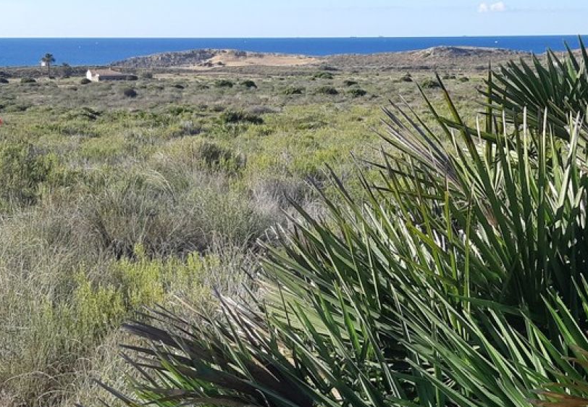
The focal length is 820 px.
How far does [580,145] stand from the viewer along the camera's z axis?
2.81 metres

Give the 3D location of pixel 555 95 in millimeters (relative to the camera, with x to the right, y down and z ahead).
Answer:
(1128, -465, 3469)

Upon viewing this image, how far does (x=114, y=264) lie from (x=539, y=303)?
4838 mm

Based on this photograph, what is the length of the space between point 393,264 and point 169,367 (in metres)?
0.70

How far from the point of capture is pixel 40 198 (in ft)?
31.0

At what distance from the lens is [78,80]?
62101mm

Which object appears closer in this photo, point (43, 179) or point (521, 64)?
point (521, 64)

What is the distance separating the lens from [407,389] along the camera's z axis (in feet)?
7.23

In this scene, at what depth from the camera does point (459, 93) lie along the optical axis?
31876mm

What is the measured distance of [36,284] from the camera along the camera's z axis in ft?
19.2

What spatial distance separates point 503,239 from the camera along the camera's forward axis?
2.24 m

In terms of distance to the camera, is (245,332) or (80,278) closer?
(245,332)

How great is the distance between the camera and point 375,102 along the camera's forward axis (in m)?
32.4

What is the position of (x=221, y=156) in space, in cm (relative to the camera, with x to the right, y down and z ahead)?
(-112, -74, 1280)

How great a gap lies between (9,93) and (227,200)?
133 ft

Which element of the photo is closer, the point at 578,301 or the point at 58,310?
the point at 578,301

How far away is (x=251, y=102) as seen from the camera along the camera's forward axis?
34879 millimetres

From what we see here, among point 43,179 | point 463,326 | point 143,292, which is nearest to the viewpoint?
point 463,326

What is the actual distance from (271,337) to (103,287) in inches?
148

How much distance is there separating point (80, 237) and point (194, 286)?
8.11ft

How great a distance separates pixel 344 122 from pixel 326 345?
20.0 metres

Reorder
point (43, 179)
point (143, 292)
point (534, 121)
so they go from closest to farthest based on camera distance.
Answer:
point (534, 121) < point (143, 292) < point (43, 179)

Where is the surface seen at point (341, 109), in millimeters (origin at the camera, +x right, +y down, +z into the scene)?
(1704, -3360, 29164)
